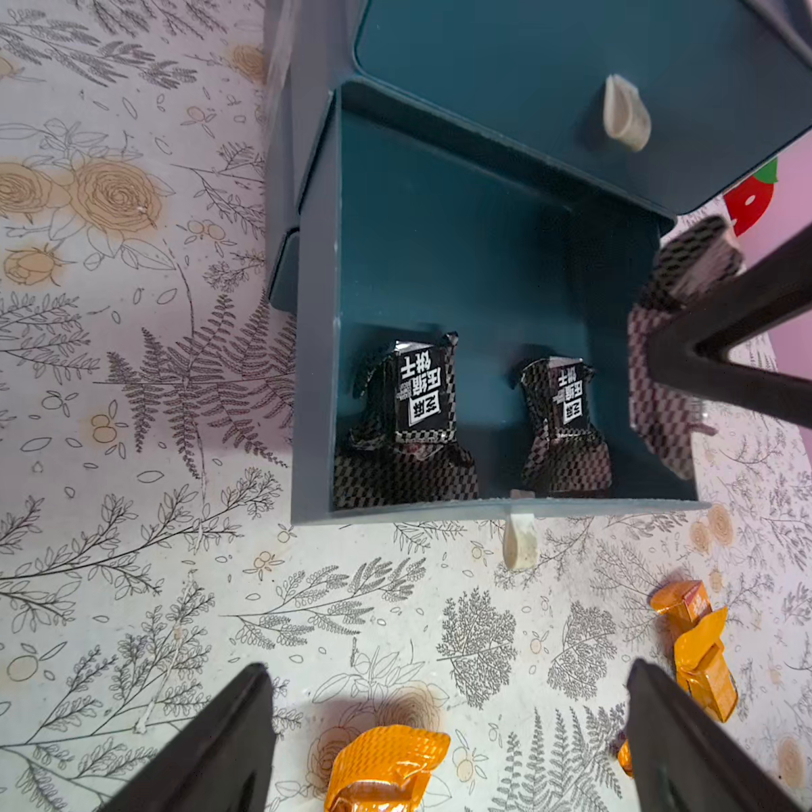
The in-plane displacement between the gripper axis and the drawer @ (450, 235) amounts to 4 mm left and 62 mm up.
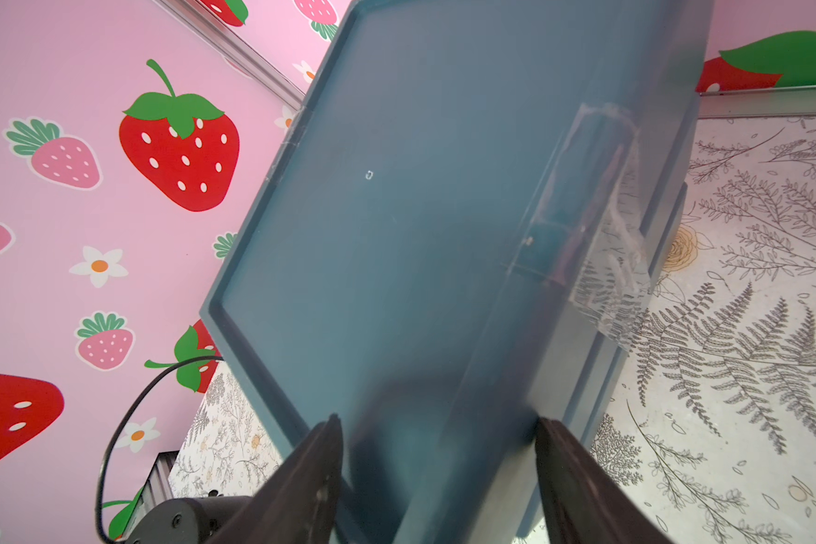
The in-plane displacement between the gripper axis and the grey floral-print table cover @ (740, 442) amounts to 200 mm right and 103 mm down.
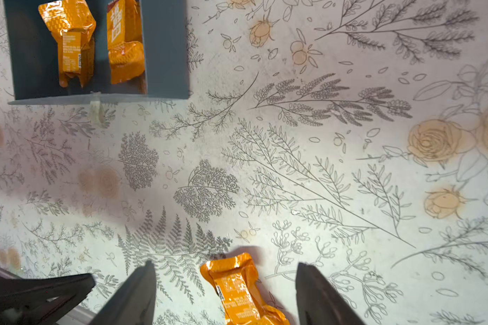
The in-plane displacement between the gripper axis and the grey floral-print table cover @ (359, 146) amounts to 101 mm right and 10 mm up.
